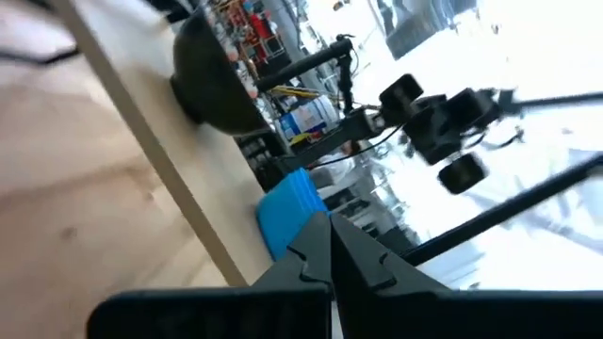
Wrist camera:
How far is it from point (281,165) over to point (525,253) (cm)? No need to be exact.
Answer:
About 239cm
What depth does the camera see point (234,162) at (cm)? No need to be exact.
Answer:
About 32cm
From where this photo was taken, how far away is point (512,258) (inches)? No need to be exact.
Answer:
About 91in
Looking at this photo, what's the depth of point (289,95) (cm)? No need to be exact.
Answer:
About 114cm
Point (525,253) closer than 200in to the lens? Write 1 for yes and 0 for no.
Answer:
1
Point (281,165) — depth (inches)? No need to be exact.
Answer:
About 29in
